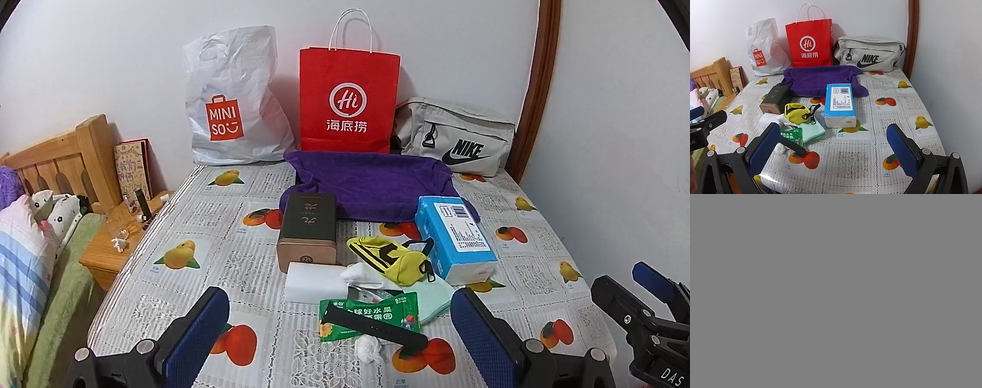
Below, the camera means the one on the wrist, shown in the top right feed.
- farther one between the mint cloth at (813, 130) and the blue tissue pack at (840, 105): blue tissue pack
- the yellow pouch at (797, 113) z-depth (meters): 0.32
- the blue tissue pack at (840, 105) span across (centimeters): 9
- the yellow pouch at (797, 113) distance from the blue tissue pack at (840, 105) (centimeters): 13
